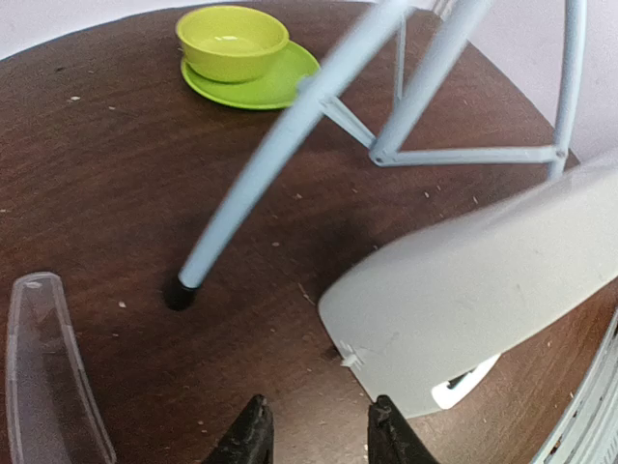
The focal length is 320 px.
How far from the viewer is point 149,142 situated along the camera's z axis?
254mm

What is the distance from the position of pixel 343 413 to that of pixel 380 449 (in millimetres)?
136

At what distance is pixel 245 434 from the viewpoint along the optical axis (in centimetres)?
6.9

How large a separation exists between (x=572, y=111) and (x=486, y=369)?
0.18 meters

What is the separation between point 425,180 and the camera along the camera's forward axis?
1.037 ft

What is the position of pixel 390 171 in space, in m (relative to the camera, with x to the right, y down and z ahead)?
(0.072, -0.069, 0.308)

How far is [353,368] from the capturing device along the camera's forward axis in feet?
0.69

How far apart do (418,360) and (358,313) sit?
4.5 cm

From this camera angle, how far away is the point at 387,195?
0.29 metres

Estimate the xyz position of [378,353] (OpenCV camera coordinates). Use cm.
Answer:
(3.5, 6.4, 18.0)

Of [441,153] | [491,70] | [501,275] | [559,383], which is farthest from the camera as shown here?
[491,70]

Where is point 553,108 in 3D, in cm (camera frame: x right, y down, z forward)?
(50.4, -28.4, 52.8)

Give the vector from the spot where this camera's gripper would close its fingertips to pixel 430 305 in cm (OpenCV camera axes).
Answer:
(4.9, -2.5, 4.3)

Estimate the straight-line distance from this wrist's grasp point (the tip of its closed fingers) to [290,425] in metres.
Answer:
0.12

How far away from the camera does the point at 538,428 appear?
0.22 meters

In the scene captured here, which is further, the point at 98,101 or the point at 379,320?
the point at 98,101

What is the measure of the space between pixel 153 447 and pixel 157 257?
130 millimetres

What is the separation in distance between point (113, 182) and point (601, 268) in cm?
30.5

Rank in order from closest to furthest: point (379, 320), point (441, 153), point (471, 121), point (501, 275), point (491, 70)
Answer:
point (501, 275)
point (379, 320)
point (441, 153)
point (471, 121)
point (491, 70)

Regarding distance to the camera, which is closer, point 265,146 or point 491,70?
point 265,146

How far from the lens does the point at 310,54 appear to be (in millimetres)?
374

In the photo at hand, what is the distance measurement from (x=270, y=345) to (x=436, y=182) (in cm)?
23.2

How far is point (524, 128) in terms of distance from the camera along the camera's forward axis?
17.83 inches

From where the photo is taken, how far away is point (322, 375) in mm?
208

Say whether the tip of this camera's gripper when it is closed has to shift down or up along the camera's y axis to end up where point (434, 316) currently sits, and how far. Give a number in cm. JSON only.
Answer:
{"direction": "up", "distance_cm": 2.0}

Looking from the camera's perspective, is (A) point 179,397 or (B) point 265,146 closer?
(B) point 265,146

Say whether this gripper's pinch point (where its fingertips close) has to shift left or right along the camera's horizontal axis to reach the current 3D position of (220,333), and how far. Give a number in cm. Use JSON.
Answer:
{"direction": "left", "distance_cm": 6.5}
